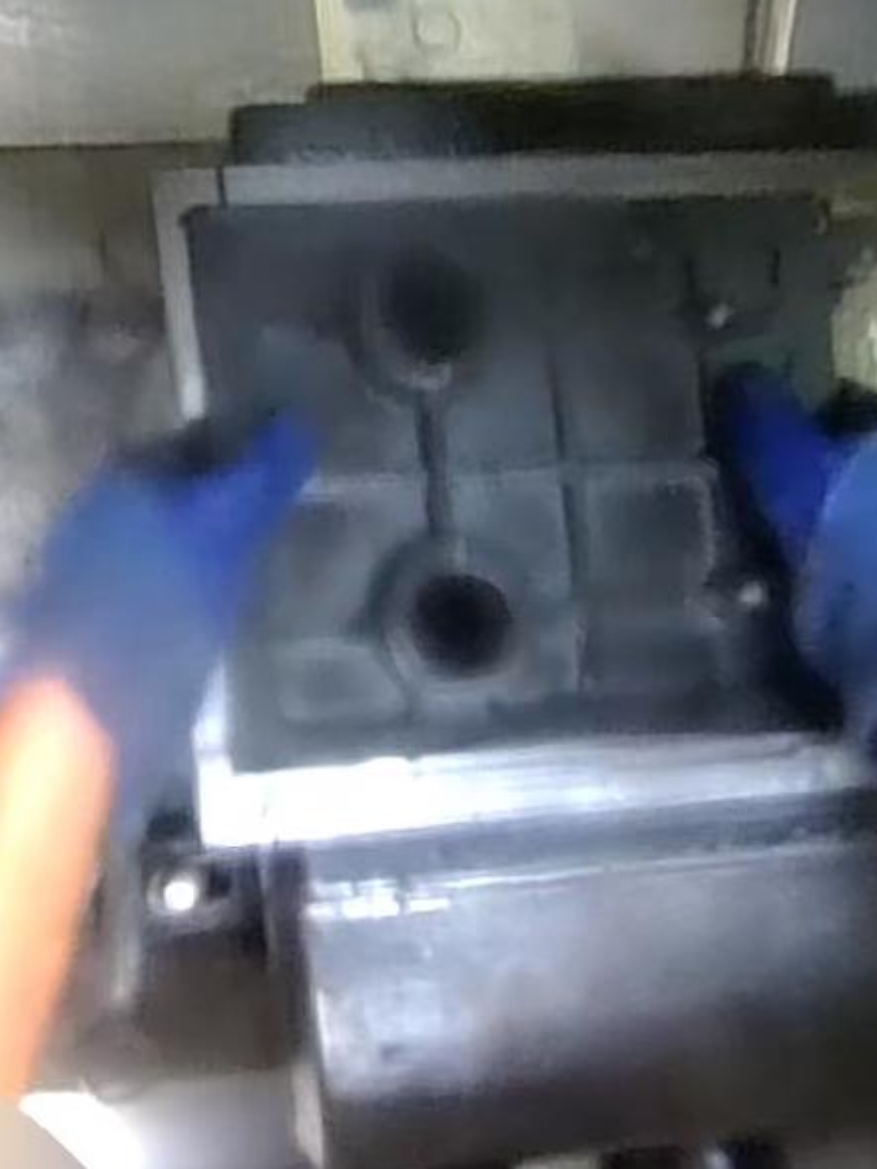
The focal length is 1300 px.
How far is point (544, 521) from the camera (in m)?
0.482
